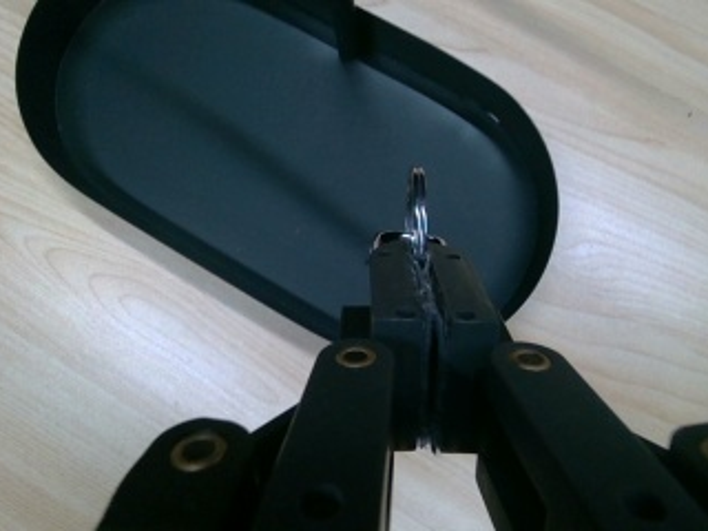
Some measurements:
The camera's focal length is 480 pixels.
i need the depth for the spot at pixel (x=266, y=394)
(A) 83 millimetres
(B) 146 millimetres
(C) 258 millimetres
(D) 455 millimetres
(C)
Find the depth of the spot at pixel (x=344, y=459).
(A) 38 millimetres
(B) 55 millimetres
(B)
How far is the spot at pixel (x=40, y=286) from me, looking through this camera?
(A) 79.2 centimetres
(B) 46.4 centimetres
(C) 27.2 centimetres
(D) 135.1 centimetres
(C)
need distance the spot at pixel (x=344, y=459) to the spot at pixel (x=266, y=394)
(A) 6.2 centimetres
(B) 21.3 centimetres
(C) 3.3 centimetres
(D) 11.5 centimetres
(B)
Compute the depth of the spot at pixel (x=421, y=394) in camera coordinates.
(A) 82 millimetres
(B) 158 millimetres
(A)
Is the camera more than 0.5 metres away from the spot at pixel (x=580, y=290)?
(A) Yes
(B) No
(B)
